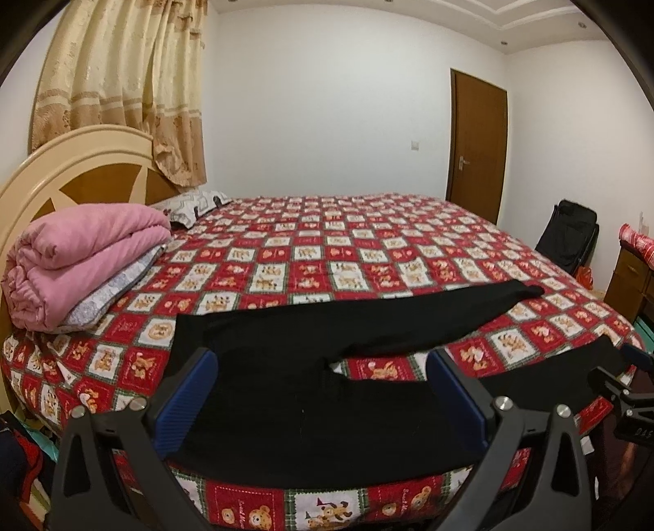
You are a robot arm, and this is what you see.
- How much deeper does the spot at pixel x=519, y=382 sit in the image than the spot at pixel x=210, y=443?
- Roughly 4.8 cm
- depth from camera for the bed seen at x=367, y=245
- Roughly 80.4 cm
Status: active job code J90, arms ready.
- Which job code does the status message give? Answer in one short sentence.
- The active job code is J90.
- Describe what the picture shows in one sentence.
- Two robot grippers with blue pads reach toward a pair of black pants spread out on a bed with a red and white patterned cover, in a white-walled room with a brown door.
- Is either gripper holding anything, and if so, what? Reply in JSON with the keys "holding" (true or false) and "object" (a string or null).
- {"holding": false, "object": null}
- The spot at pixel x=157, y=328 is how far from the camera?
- Roughly 40.3 cm
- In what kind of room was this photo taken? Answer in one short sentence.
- It was taken in a bedroom.
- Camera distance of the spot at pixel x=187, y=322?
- Roughly 41.2 cm
